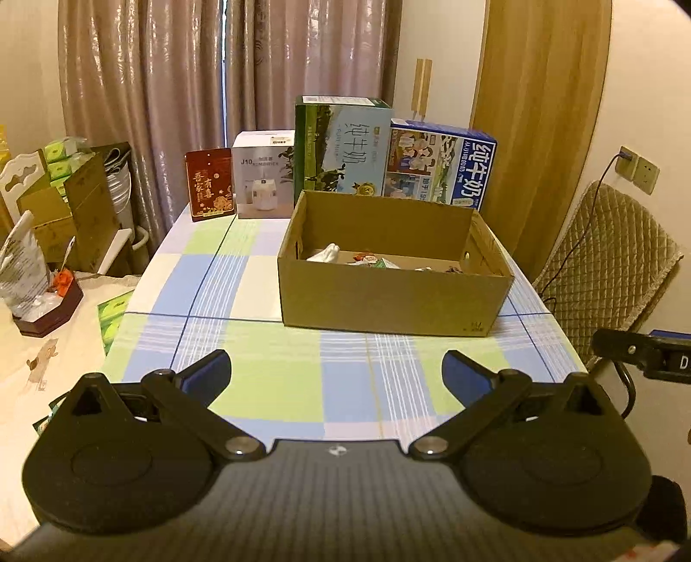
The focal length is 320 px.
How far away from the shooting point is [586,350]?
78.0 cm

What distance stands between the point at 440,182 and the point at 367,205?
28.2cm

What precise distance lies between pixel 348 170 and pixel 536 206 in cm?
69.7

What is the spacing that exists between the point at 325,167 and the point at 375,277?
1.180ft

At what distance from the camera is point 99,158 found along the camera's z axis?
3.467ft

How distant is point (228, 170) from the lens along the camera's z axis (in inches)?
26.57

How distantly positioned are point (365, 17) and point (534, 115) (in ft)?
3.208

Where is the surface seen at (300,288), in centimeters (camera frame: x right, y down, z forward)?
(-5.1, 1.8, 44.4)

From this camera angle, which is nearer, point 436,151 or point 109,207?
point 436,151

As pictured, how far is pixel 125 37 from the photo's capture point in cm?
99.5

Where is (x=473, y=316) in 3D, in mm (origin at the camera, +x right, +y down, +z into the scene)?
(209, 64, 463)

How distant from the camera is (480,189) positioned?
76.2 cm

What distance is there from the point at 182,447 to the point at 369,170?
70.5 centimetres

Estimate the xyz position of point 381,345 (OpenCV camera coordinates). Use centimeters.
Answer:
(6.8, 10.7, 48.1)

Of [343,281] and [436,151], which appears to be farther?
[436,151]

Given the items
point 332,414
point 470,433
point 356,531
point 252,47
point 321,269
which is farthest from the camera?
point 252,47

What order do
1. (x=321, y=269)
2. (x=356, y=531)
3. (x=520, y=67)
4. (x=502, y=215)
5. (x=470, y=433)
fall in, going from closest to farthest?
(x=356, y=531), (x=470, y=433), (x=321, y=269), (x=520, y=67), (x=502, y=215)

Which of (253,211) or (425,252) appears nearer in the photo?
(425,252)

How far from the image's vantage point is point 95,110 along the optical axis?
1241 millimetres

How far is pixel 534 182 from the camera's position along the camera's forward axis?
0.876m

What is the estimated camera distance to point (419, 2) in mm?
917

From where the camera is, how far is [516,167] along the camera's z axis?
838 mm

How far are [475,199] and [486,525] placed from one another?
0.852m
